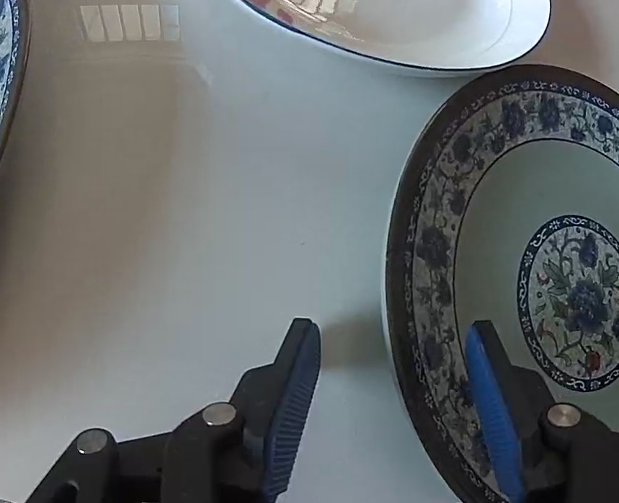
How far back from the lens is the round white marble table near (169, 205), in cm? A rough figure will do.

~13 cm

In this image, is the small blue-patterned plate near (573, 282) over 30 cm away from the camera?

nope

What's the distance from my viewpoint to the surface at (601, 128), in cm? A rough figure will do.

~16 cm

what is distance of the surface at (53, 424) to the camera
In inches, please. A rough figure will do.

~4 in

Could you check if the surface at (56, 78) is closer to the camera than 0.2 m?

yep

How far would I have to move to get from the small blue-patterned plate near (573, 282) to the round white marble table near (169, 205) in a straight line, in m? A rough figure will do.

~0.15 m

